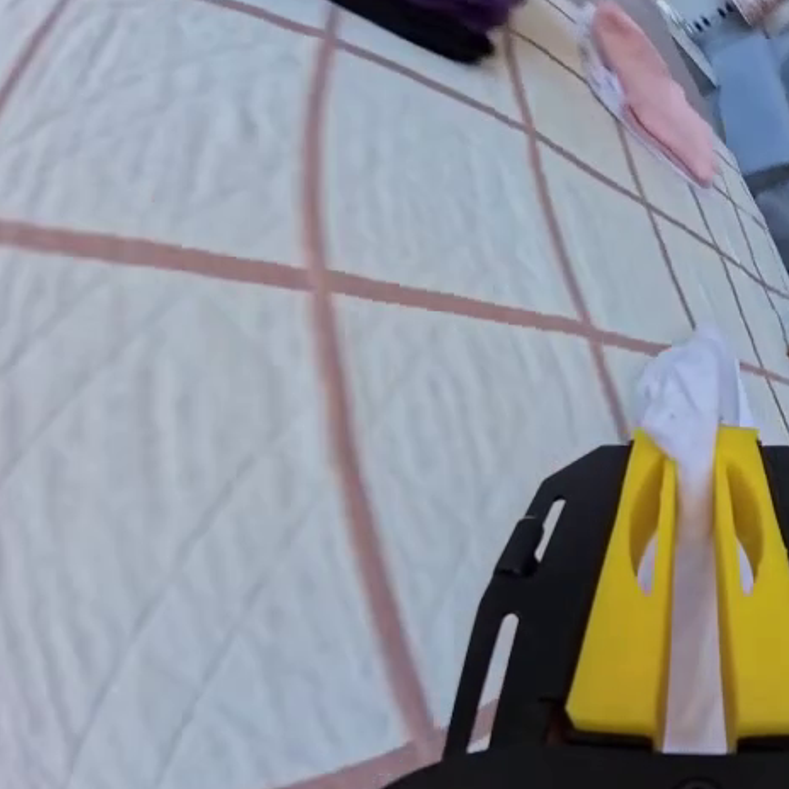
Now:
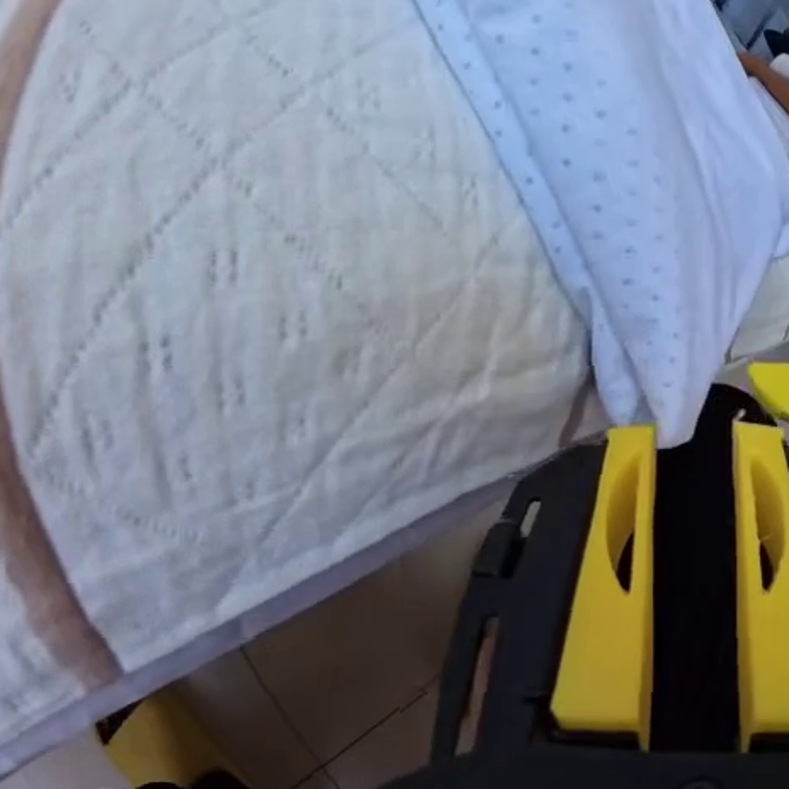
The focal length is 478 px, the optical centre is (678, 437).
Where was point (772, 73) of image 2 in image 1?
out of view
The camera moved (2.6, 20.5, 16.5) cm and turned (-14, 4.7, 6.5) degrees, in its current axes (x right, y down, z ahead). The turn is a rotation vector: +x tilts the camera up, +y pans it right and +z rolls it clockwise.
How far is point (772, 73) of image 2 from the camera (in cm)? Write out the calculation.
Same point in image 1: out of view, so can't triangulate
Depth by eye ≈ 55.0 cm
